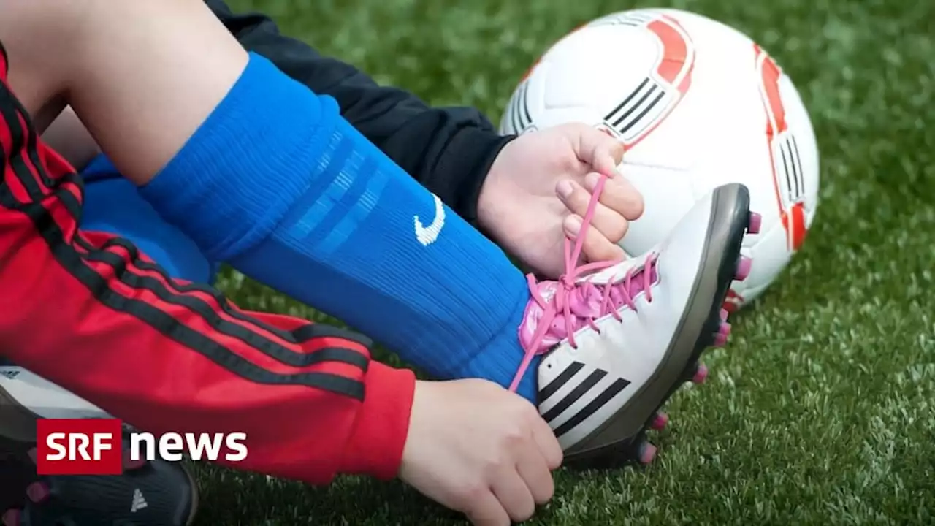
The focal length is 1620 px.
- the soccer ball @ (685,125) span across (metres): 0.225
- the blue sock @ (343,229) breadth (metres): 0.097
- distance from the blue sock @ (343,229) to the soccer ball @ (685,125) (metres): 0.333
- estimated depth of the soccer ball @ (685,125) (metres): 1.163
